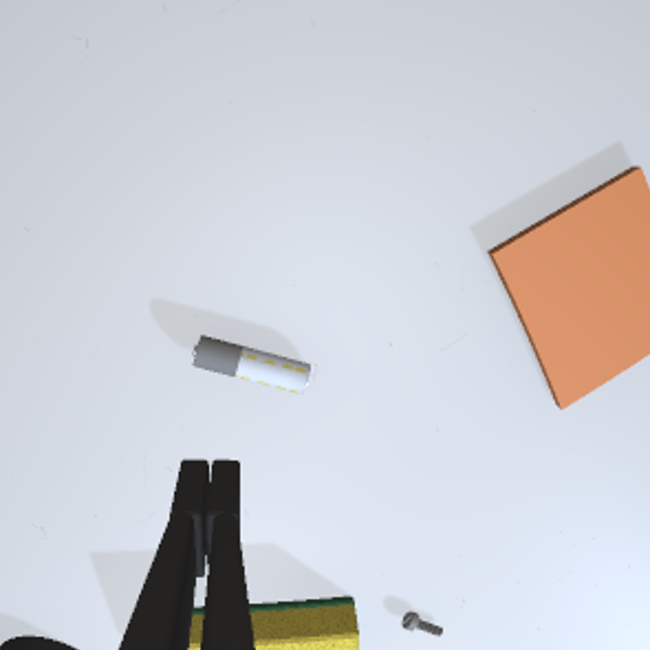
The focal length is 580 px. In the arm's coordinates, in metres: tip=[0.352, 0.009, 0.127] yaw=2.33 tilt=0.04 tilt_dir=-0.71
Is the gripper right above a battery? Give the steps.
Battery: at (252, 364)
Spot straight below the gripper: (236, 353)
Error right in the image ≈ 0.006 m
Error up in the image ≈ -0.005 m
Image right, in the arm's axes = (cos(yaw), sin(yaw)) = (cos(2.33), sin(2.33)) = (-0.688, 0.725)
Image up, in the arm's axes = (-sin(yaw), cos(yaw)) = (-0.725, -0.688)
Move = error right × image right + error up × image up = 0.006 × (-0.688, 0.725) + (-0.005) × (-0.725, -0.688) = (-0.001, 0.008) m
New position = tip + move = (0.352, 0.009) + (-0.001, 0.008) = (0.351, 0.017) m
Length of the move = √((-0.001)² + 0.008²) = 0.008 m
Lined up (within 0.02 m)? 0.008 < 0.02, so yes
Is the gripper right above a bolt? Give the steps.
Bolt: at (426, 626)
Spot straight below the gripper: (236, 353)
Error right in the image ≈ 0.113 m
Error up in the image ≈ -0.169 m
Image right, in the arm's axes = (cos(yaw), sin(yaw)) = (cos(2.33), sin(2.33)) = (-0.688, 0.725)
Image up, in the arm's axes = (-sin(yaw), cos(yaw)) = (-0.725, -0.688)
Move = error right × image right + error up × image up = 0.113 × (-0.688, 0.725) + (-0.169) × (-0.725, -0.688) = (0.045, 0.198) m
New position = tip + move = (0.352, 0.009) + (0.045, 0.198) = (0.397, 0.207) m
Length of the move = √(0.045² + 0.198²) = 0.203 m
Lined up (within 0.02 m)? 0.203 ≥ 0.02, so no
